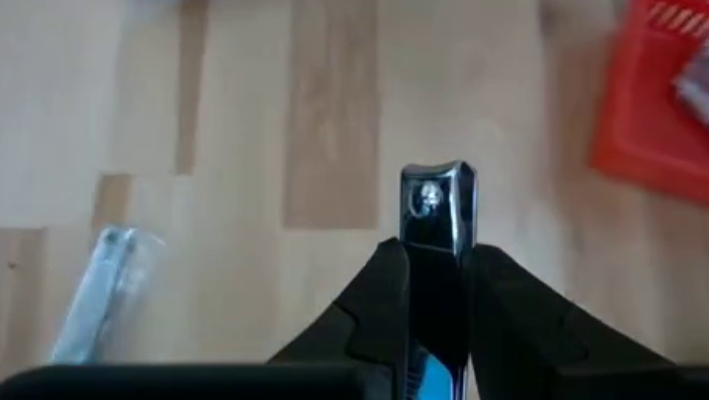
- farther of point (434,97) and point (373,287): Point (434,97)
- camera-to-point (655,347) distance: 22.8cm
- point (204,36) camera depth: 26.3cm
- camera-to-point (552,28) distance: 26.4cm
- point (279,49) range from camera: 26.2cm
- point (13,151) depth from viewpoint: 25.0cm
